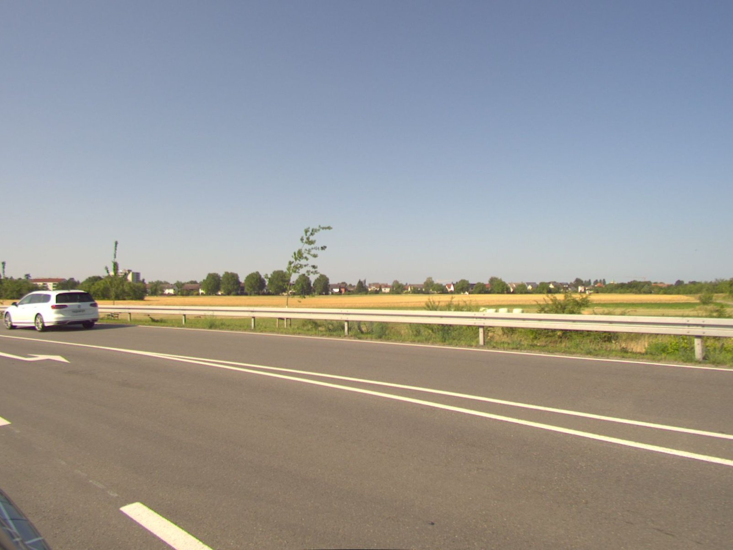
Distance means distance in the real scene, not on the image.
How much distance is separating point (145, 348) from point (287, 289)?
904cm

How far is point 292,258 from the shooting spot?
2028cm

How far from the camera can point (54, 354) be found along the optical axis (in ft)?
34.3

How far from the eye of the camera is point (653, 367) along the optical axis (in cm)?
765

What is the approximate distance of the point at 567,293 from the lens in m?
25.2

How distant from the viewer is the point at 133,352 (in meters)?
10.6

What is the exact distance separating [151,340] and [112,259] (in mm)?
18241

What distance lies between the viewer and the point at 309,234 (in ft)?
67.0

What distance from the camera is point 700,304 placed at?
217 feet

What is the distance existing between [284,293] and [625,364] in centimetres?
1490

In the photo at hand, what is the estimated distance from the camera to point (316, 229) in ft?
66.8

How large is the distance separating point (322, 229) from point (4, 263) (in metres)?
30.5

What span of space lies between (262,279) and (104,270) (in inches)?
552

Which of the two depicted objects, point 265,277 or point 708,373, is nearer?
point 708,373

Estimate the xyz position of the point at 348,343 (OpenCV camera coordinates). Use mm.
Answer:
(-446, 1659, 11441)

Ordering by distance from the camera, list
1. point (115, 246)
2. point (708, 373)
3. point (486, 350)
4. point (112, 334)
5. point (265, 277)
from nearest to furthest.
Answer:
point (708, 373), point (486, 350), point (112, 334), point (265, 277), point (115, 246)

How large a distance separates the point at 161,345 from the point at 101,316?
5.58 m

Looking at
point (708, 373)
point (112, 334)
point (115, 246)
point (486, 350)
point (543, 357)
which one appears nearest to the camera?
point (708, 373)

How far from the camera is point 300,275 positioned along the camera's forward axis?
2067cm

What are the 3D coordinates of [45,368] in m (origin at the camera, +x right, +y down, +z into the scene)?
(-6.22, 1.75, 8.75)

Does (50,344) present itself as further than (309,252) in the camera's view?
No

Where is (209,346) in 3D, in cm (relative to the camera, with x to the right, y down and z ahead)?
(-390, 173, 1126)

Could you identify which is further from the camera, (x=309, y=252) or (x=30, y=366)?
(x=309, y=252)
